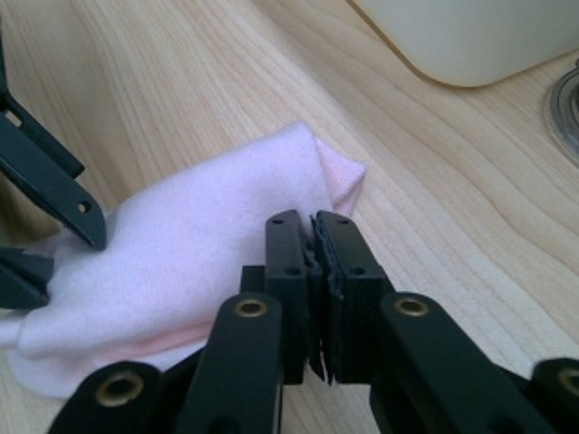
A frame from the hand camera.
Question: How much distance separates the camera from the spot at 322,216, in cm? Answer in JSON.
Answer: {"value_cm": 9.3}

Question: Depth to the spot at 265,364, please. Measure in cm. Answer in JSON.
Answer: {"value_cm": 5.2}

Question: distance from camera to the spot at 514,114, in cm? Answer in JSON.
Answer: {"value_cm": 16.1}

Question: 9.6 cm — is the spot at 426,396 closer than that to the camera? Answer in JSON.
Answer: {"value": true}

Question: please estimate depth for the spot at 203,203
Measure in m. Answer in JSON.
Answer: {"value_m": 0.094}

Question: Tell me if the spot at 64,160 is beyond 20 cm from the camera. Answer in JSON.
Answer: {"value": false}

